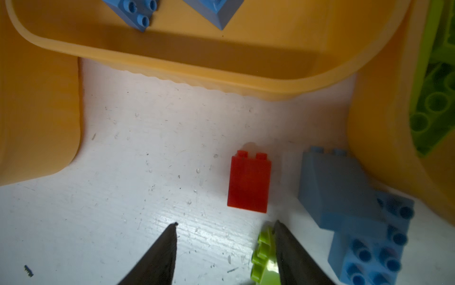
**Question:** What is the Euclidean distance from the gripper fingertips to the blue lego at pixel (217, 11), in centimetres? Format: JSON
**Answer:** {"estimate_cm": 14.8}

**Question:** How far left or right should I steer the arm to line up with the green lego at pixel (264, 271), in centimetres? Format: JSON Use signs: + is right.
**Answer:** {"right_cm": 2.7}

**Question:** in gripper frame, up/down to the green lego at pixel (264, 271), in centimetres? Format: JSON Count down as positive.
**Answer:** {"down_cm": 3.9}

